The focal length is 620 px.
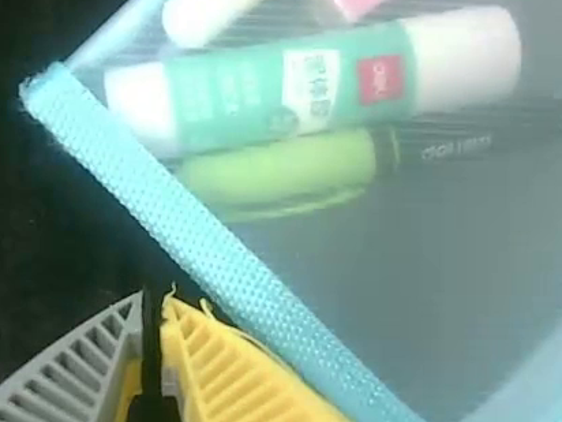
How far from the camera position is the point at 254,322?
11.5 cm

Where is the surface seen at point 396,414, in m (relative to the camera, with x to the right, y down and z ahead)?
(0.022, 0.038, 0.120)

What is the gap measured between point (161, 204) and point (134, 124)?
18 millimetres

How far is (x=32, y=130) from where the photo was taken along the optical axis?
133 millimetres

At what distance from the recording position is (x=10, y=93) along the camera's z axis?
134mm

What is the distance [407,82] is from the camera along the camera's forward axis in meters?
0.136

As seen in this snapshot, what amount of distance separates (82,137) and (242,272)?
0.125ft

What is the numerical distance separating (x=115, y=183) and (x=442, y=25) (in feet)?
0.260

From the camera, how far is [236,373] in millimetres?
103

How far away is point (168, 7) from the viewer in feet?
0.399

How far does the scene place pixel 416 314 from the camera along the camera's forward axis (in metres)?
0.140

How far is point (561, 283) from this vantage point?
0.146 m

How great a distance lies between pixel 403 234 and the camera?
14.1 centimetres

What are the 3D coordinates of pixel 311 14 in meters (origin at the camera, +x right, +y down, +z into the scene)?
(0.006, -0.041, 0.131)

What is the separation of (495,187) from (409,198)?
0.020 metres

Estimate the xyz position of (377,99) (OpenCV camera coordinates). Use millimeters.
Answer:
(20, -24, 135)

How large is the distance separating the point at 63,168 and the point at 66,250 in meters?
0.018

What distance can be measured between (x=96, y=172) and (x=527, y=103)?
0.322 feet
